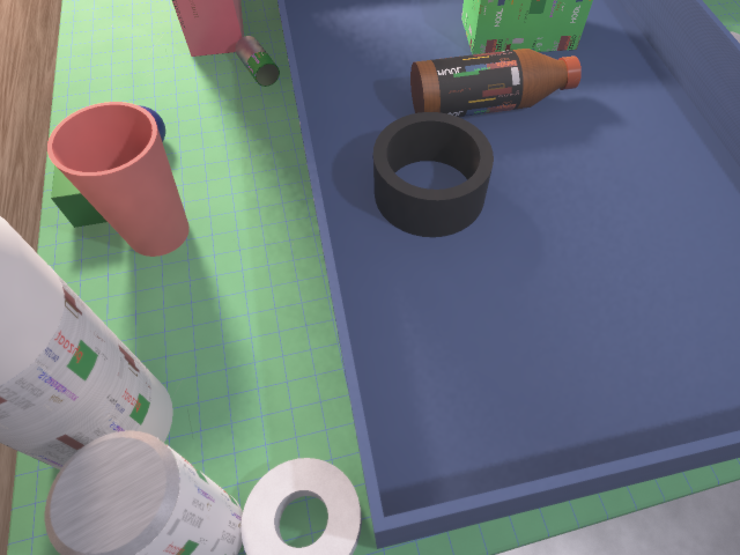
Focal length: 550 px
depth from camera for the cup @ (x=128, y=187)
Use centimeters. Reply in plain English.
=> I'd estimate 38.1 centimetres.
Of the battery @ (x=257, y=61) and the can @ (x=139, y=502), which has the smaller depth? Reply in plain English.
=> The can is nearer the lens.
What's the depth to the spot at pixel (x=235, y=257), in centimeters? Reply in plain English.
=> 45.6 centimetres or so.
